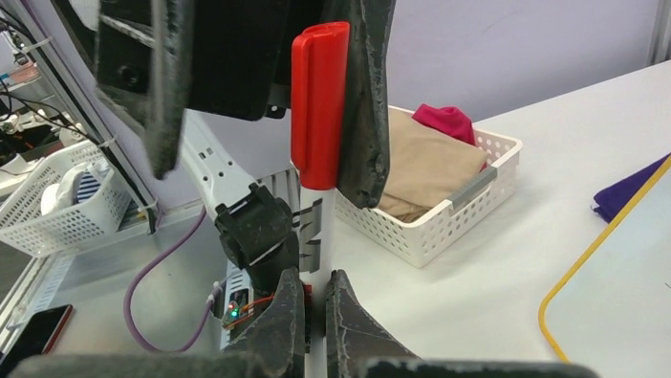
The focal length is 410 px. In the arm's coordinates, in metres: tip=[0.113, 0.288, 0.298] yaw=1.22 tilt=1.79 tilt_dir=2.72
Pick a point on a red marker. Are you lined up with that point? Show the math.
Red marker: at (313, 240)
Where the gripper would land if lowered vertically: below the picture
Gap right in the picture ≈ 0.007 m
Gap up in the picture ≈ -0.014 m (as if seen from straight overhead; perspective puts the point's pixel above the landing spot)
Picture right, in the arm's axes = (cos(yaw), sin(yaw)) = (cos(1.22), sin(1.22)) = (0.344, 0.939)
Picture up, in the arm's axes = (-sin(yaw), cos(yaw)) = (-0.939, 0.344)
Move = gap right × picture right + gap up × picture up = 0.007 × (0.344, 0.939) + (-0.014) × (-0.939, 0.344) = (0.016, 0.002) m
Goal = tip + move = (0.113, 0.288) + (0.016, 0.002) = (0.129, 0.290) m
Length of the move = √(0.016² + 0.002²) = 0.016 m
Lined up (within 0.02 m)? 0.016 < 0.02, so yes
